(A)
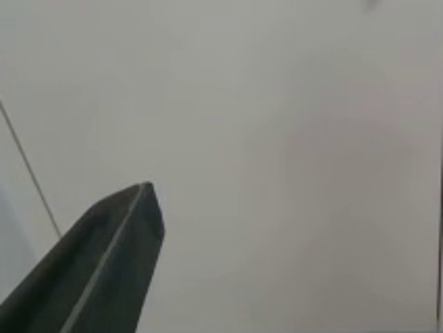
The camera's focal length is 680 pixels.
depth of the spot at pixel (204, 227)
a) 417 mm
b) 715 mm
b

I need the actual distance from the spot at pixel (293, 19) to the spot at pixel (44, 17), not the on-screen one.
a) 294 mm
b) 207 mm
b

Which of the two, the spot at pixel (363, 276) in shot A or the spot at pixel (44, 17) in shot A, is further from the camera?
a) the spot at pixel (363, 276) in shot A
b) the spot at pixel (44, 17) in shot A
a

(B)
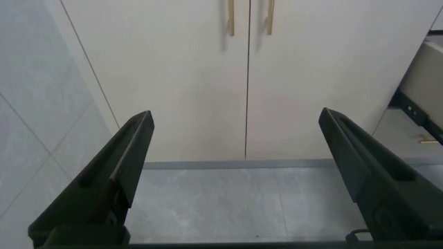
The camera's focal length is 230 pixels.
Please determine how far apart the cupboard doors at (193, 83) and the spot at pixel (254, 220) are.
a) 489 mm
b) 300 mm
a

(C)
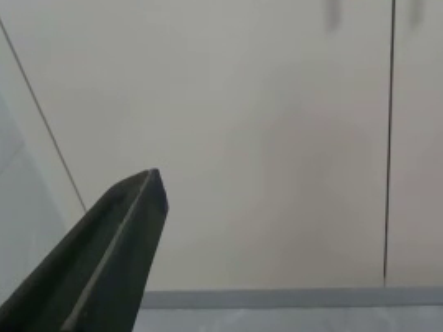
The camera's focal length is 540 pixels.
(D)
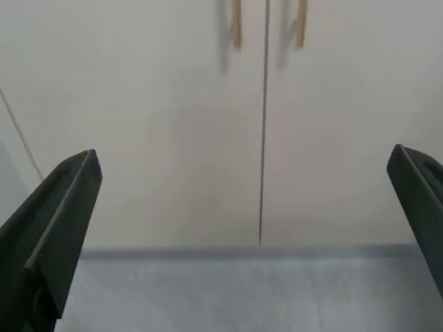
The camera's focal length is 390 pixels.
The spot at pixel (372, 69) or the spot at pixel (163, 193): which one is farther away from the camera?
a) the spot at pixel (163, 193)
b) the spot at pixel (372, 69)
a

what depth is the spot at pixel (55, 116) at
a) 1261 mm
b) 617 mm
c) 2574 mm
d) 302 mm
b

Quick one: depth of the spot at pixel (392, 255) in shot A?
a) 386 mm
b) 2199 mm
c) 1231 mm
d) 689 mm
d

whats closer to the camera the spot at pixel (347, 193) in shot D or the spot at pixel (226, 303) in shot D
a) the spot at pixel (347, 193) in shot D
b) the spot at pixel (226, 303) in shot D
a

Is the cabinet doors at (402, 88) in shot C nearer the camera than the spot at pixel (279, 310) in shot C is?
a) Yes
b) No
a

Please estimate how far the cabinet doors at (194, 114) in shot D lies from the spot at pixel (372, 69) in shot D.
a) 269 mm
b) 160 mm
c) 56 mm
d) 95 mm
a

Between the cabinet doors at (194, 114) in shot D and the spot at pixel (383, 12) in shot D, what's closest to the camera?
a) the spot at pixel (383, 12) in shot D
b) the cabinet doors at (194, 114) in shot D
a

